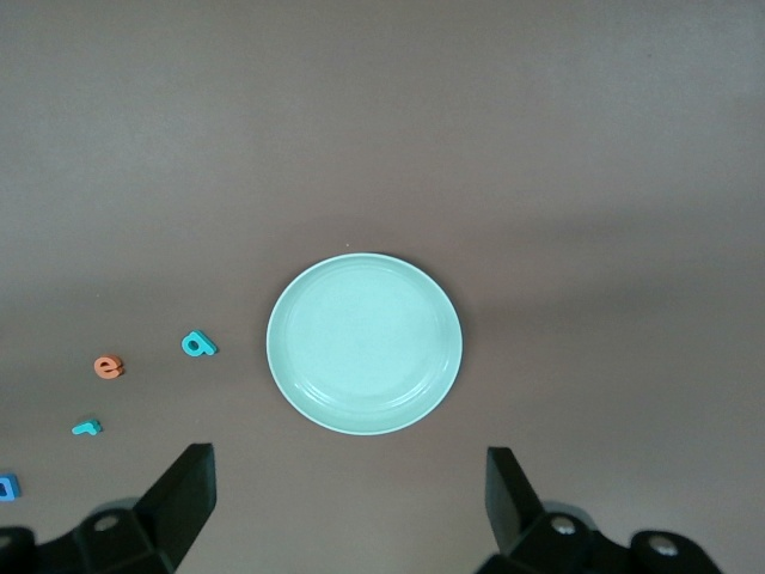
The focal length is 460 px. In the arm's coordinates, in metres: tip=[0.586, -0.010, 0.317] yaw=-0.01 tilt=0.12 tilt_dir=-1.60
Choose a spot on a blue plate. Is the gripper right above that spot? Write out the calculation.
Blue plate: at (365, 337)
Spot straight below the gripper: (371, 274)
Gap right in the image: about -0.008 m
Gap up in the image: about -0.069 m
Image right, in the arm's axes = (cos(yaw), sin(yaw)) = (cos(-0.01), sin(-0.01)) = (1.000, -0.010)
Image up, in the arm's axes = (-sin(yaw), cos(yaw)) = (0.010, 1.000)
Move = gap right * image right + gap up * image up = -0.008 * (1.000, -0.010) + (-0.069) * (0.010, 1.000) = (-0.009, -0.069) m
New position = tip + move = (0.586, -0.010) + (-0.009, -0.069) = (0.577, -0.079) m
Distance to move = sqrt((-0.009)^2 + (-0.069)^2) = 0.070 m
Lined up (within 0.02 m)? 0.070 >= 0.02, so no
